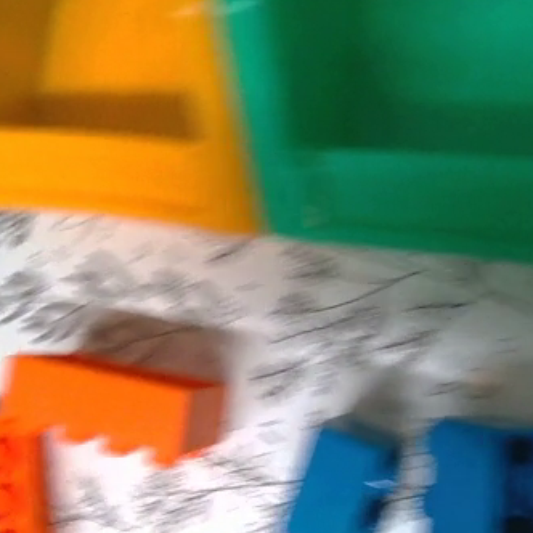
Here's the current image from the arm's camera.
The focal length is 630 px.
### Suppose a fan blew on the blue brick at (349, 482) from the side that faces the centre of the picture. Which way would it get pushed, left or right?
right

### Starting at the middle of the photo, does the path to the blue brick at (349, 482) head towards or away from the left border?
away from

